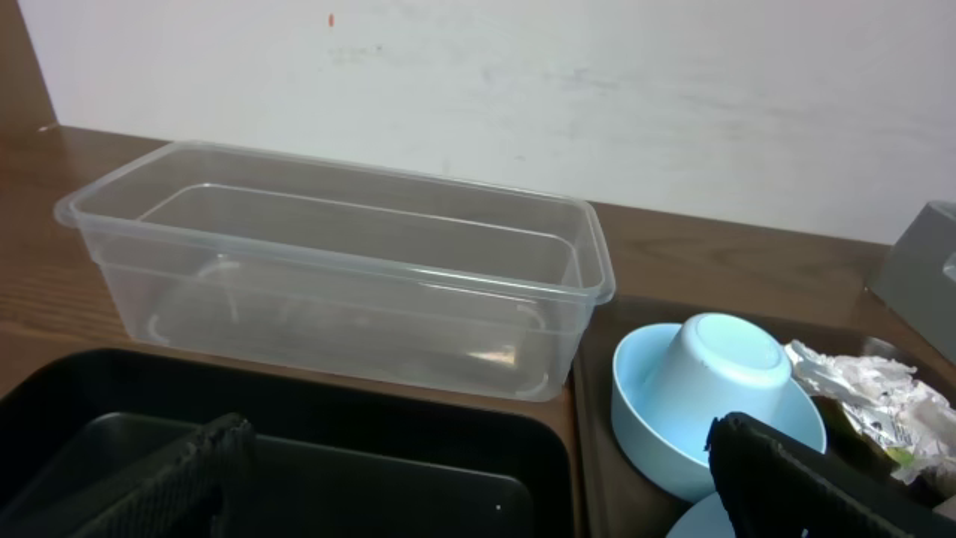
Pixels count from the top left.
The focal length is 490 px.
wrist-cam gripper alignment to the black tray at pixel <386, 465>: left: 0.053 m, then down: 0.144 m
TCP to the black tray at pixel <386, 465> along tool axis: 0.123 m
